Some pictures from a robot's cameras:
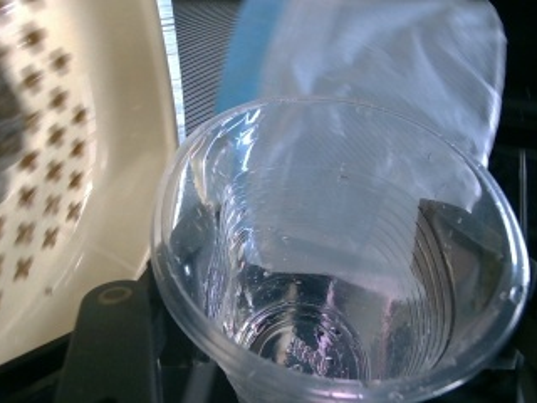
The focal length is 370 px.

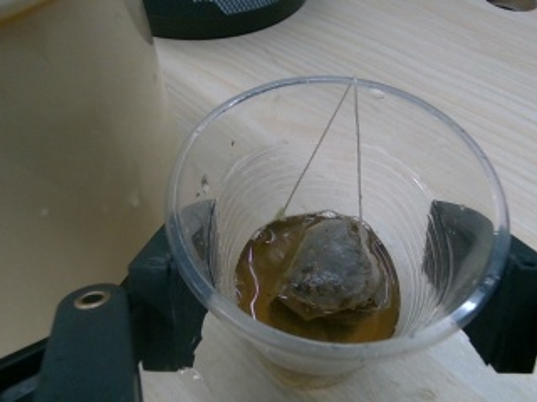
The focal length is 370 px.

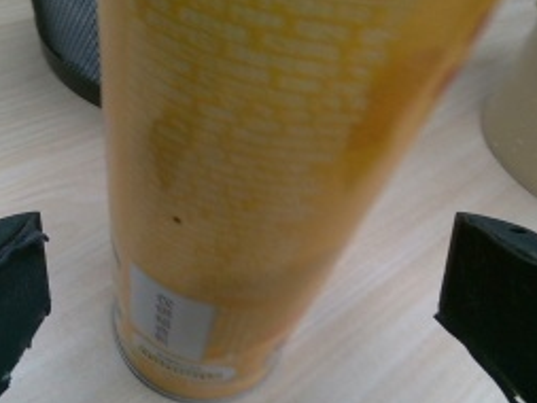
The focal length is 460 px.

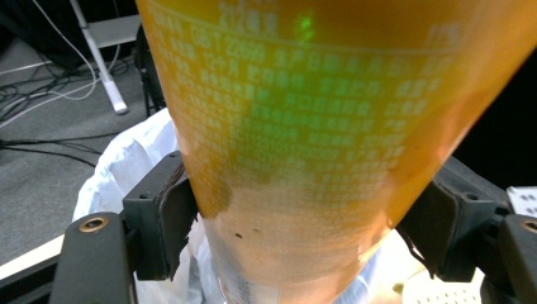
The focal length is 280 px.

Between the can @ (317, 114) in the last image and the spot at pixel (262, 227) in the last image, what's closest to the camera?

the can @ (317, 114) in the last image

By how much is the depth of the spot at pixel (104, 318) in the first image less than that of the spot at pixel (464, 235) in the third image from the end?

0.021 metres

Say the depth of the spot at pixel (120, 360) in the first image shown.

roughly 0.056 metres

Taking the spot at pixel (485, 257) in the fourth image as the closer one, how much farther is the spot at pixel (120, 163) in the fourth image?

roughly 0.175 metres

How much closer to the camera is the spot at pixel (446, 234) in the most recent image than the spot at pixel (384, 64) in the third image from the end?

0.191 metres

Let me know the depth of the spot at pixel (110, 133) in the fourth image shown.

roughly 1.563 metres

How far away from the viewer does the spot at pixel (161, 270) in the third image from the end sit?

roughly 0.068 metres

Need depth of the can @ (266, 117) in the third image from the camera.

roughly 0.077 metres

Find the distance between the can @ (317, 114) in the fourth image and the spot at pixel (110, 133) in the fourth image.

roughly 1.776 metres

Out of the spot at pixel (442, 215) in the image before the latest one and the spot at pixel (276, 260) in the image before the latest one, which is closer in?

the spot at pixel (276, 260) in the image before the latest one

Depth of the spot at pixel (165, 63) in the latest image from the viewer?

roughly 0.046 metres

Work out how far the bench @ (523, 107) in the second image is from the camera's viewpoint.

roughly 0.234 metres

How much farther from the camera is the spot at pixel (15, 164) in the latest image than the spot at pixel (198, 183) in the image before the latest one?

1.282 metres

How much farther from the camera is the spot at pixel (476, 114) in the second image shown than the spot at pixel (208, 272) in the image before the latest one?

0.123 metres

